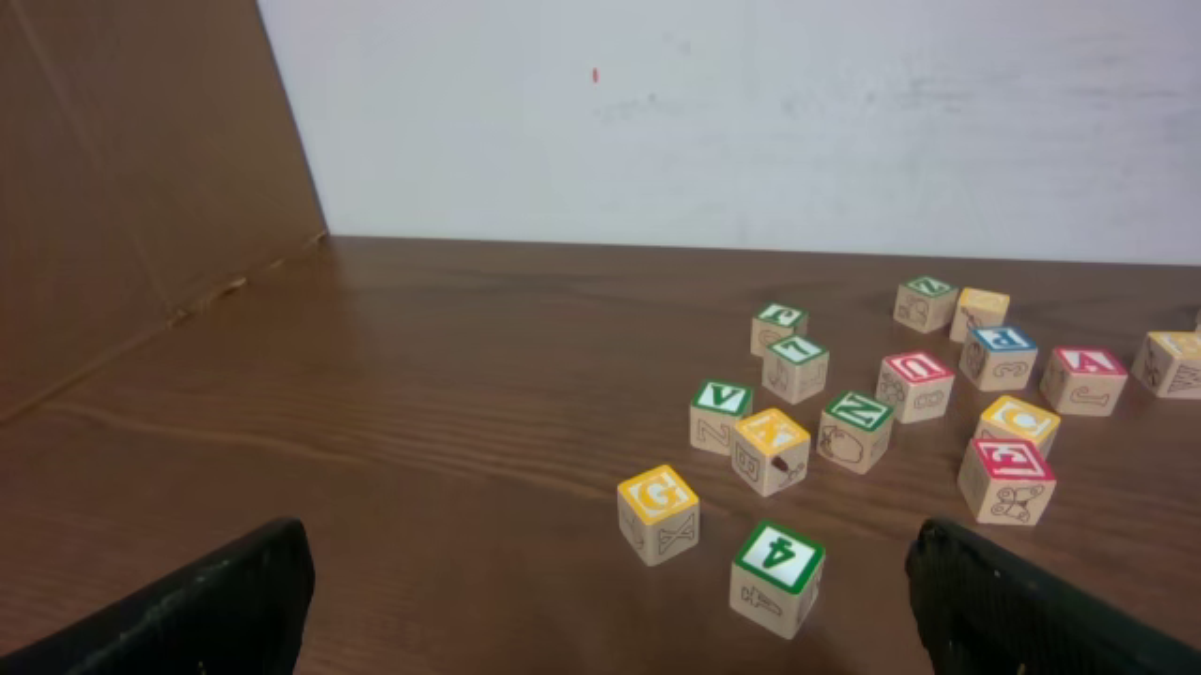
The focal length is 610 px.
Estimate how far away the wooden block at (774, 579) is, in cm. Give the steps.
Real span ≈ 4.1 cm
Edge pixels: (754, 621), (797, 535)
Apparent span = sqrt((797 - 754)^2 + (621 - 535)^2) = 96 px
Depth = focal length * real span / apparent span = 610 * 4.1 / 96 = 26.1 cm
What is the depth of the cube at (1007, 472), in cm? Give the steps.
Real span ≈ 4.1 cm
Edge pixels: (1004, 524), (1009, 440)
Apparent span = sqrt((1009 - 1004)^2 + (524 - 440)^2) = 84 px
Depth = focal length * real span / apparent span = 610 * 4.1 / 84 = 29.8 cm
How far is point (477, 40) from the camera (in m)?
0.58
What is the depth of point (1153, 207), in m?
0.50
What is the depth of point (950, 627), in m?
0.09
